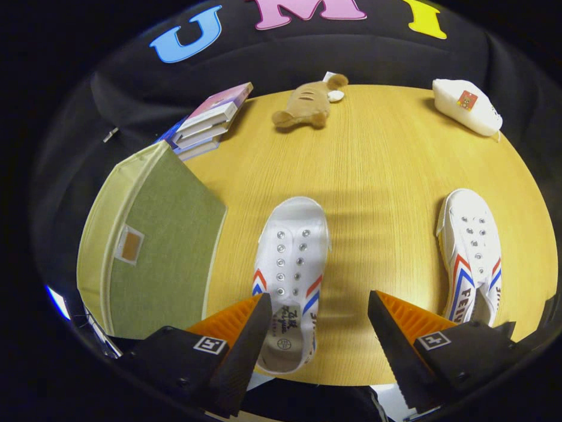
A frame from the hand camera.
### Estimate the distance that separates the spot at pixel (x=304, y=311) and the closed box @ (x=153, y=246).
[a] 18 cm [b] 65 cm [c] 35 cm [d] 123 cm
a

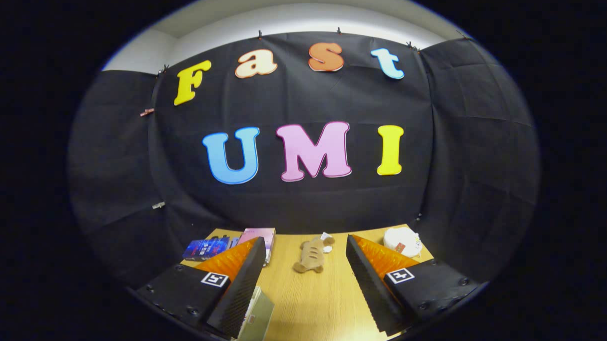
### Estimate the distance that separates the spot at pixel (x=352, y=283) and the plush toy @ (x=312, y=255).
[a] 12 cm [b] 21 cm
b

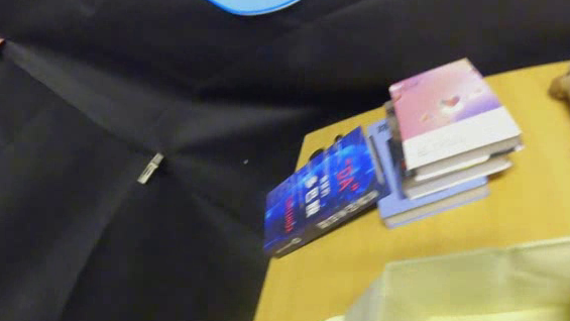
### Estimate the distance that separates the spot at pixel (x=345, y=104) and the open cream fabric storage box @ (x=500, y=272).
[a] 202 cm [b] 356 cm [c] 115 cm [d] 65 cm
d

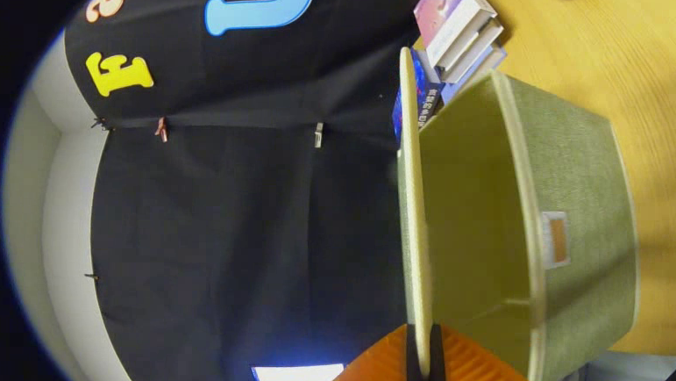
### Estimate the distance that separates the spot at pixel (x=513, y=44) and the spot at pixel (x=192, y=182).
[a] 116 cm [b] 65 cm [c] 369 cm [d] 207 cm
a

